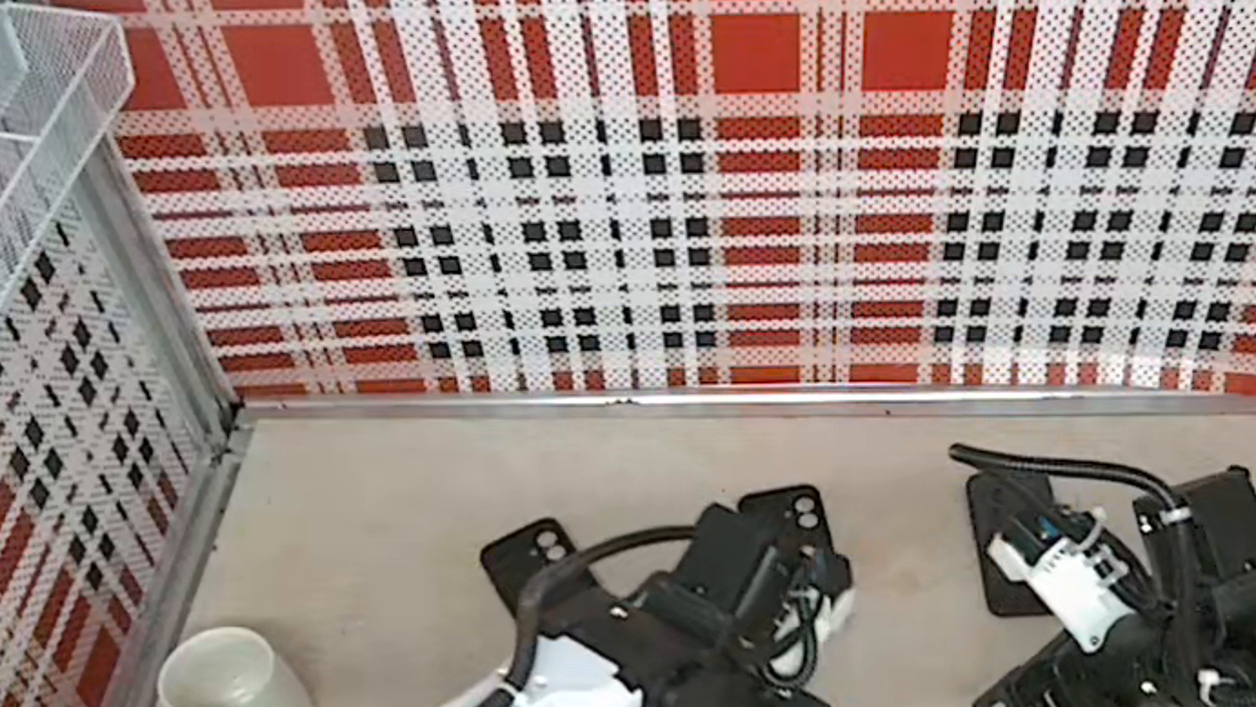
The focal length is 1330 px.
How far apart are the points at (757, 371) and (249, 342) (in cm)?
46.8
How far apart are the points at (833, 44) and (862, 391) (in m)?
0.364
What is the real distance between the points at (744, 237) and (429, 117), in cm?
27.6
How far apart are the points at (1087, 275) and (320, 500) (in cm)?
71.3
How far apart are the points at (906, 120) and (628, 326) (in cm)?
32.9
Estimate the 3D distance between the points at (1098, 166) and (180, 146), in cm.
74.2
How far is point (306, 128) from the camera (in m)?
1.048
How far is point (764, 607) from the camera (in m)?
0.723
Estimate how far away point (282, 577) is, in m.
1.125
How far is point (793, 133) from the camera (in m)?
1.075
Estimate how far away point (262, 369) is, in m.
1.237
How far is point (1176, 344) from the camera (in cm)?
125.0
